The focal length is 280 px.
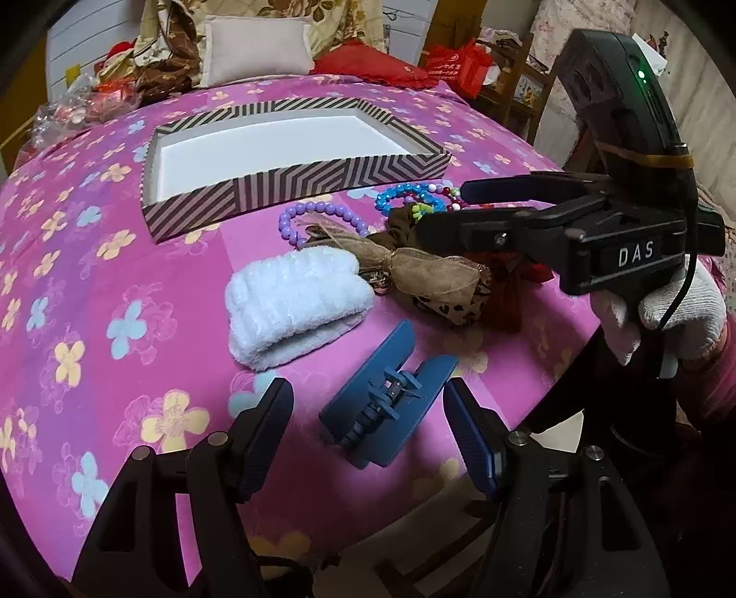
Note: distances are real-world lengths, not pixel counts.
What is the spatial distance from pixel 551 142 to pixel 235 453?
202.4cm

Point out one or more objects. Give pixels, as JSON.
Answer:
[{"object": "fluffy white band", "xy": [295, 308]}]

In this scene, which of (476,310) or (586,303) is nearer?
(476,310)

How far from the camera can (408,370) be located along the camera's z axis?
0.17 metres

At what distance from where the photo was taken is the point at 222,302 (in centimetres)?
16.9

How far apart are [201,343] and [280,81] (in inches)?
27.94

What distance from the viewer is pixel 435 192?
29.7 centimetres

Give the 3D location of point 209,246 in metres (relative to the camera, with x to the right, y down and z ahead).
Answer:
(-0.124, -0.049, 0.193)

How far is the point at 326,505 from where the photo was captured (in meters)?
0.12

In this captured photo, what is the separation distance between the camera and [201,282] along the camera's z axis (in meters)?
0.17

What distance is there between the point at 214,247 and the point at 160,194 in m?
0.12

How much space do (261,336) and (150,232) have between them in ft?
0.50

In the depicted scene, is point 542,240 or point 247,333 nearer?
point 542,240

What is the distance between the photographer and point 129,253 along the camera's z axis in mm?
173

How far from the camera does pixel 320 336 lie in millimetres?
158

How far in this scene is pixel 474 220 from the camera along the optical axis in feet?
0.34

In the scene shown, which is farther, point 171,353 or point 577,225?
point 171,353

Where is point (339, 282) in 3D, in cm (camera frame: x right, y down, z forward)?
(-1.6, -1.4, 15.1)
